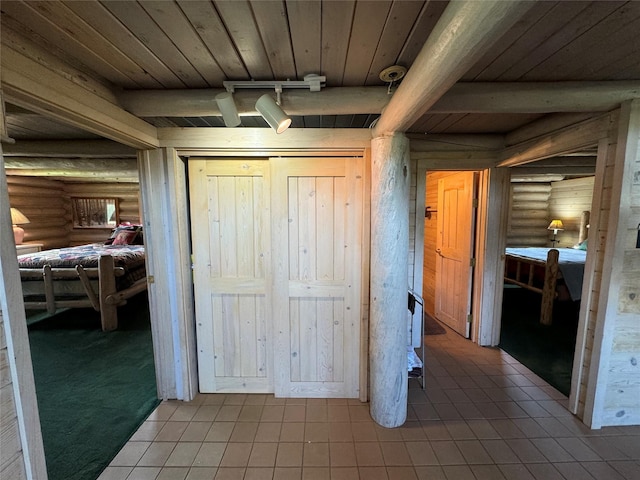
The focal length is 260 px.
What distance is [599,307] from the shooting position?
1854mm

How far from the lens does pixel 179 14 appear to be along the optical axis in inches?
43.9

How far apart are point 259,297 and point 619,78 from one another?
292 centimetres

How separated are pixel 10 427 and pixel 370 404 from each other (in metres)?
1.99

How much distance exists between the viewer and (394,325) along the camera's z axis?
6.11 feet

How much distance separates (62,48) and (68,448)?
95.6 inches

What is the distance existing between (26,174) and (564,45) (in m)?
7.19

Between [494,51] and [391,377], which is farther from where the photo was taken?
[391,377]

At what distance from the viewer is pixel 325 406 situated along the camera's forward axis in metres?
2.15

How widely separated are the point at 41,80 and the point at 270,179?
4.22 ft

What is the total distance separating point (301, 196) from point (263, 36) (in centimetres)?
106

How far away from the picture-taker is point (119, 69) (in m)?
1.54

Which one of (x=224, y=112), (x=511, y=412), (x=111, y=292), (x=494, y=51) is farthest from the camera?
(x=111, y=292)

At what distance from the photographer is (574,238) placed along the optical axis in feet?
19.5

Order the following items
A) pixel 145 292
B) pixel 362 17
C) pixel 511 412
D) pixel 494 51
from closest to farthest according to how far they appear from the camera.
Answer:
pixel 362 17 → pixel 494 51 → pixel 511 412 → pixel 145 292

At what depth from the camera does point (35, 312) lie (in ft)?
13.2

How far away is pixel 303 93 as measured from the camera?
1.74 metres

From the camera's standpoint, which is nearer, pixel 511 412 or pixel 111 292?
pixel 511 412

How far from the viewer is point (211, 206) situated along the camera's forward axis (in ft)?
7.08

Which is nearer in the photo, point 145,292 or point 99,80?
point 99,80

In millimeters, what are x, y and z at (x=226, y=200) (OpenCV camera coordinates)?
(-767, -324, 2156)

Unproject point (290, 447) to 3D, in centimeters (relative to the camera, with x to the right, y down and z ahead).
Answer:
(-20, 138, 175)

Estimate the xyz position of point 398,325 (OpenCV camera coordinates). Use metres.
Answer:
(0.56, 0.61, 1.87)
